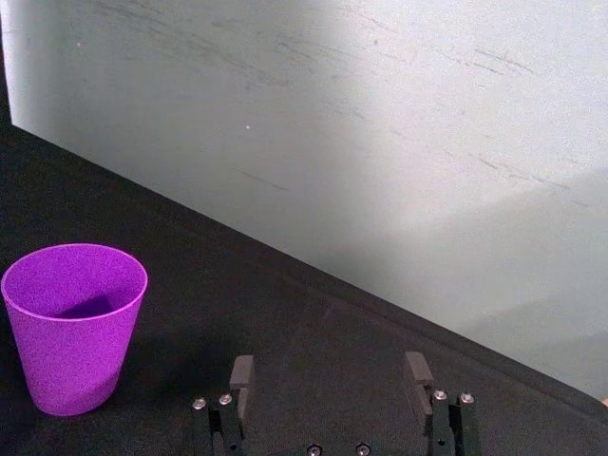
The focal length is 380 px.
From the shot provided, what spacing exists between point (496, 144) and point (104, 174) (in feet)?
1.880

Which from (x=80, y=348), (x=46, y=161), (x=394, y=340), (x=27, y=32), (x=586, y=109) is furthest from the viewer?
(x=27, y=32)

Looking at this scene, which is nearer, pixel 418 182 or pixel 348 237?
pixel 418 182

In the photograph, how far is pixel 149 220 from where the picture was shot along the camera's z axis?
40.6 centimetres

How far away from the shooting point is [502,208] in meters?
0.623

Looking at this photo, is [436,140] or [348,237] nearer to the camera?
[436,140]

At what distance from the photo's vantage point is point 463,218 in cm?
65.1

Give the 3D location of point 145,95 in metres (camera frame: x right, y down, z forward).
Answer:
(-0.321, -0.271, 0.757)

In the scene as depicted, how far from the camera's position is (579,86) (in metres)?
0.530

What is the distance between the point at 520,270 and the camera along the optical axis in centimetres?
65.2

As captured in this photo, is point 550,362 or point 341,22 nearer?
point 341,22

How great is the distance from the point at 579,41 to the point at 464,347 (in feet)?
1.495

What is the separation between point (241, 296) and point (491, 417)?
0.244 meters

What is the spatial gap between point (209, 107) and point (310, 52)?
224 mm

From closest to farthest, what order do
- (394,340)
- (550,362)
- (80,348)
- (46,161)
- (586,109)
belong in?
(80,348) < (394,340) < (46,161) < (586,109) < (550,362)

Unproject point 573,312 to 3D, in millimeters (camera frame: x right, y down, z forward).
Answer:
(473, 146, 649)

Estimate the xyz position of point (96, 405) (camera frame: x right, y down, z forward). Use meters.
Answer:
(-0.127, 0.109, 0.228)

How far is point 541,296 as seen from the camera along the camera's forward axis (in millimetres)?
657

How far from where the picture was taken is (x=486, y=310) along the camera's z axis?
701mm

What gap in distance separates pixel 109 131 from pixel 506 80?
77.9cm

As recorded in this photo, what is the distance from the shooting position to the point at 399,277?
0.734 m

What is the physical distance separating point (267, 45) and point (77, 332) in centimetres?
60.0

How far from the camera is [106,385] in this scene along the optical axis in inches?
8.70
